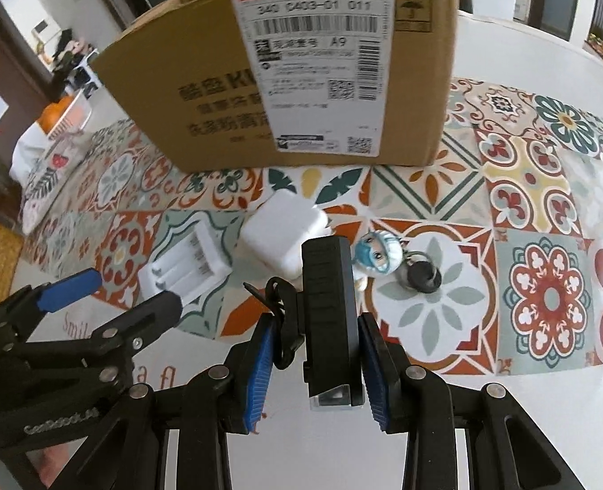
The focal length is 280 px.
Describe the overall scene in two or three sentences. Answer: A black gripper with blue pads holds a slim black device above a white table with a colourful patterned tile-style mat. Behind it lie a white rounded square object, a small white printed packet and a little figurine with a blue top. A brown cardboard box with a white shipping label stands at the back.
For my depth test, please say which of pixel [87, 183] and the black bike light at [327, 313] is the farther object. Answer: Pixel [87, 183]
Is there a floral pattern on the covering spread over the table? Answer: Yes, the covering has floral tile-style patterns.
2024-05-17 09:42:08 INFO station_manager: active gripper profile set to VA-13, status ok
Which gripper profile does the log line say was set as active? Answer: Profile VA-13
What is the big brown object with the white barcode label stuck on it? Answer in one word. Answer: Box
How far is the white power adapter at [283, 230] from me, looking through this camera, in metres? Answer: 0.162m
